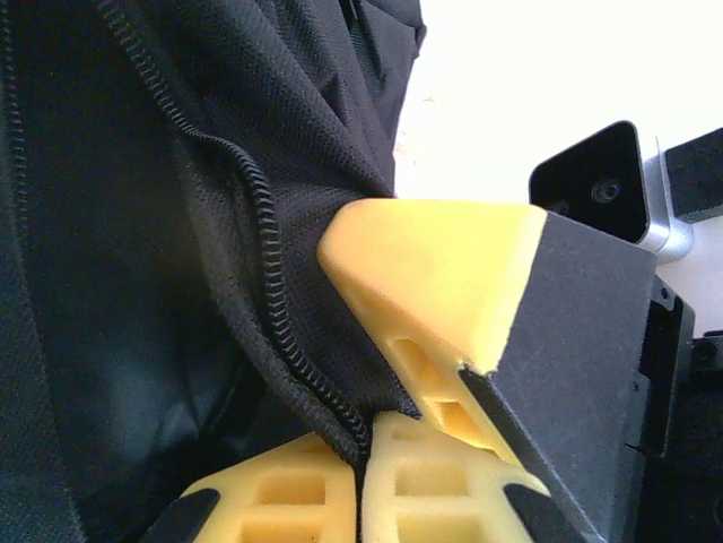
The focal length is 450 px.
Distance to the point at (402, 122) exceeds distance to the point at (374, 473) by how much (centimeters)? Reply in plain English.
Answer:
Approximately 47.3 centimeters.
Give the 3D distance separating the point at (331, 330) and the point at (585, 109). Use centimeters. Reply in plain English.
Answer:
48.5 centimeters or so.
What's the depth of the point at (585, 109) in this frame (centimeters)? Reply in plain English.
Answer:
The camera is 46.1 centimeters from the point at (585, 109).
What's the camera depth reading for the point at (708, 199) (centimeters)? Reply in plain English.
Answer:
I'd say 12.2 centimeters.
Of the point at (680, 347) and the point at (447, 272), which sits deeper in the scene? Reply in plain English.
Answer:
Farther: the point at (680, 347)
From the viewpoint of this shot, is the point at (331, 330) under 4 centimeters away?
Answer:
Nope.
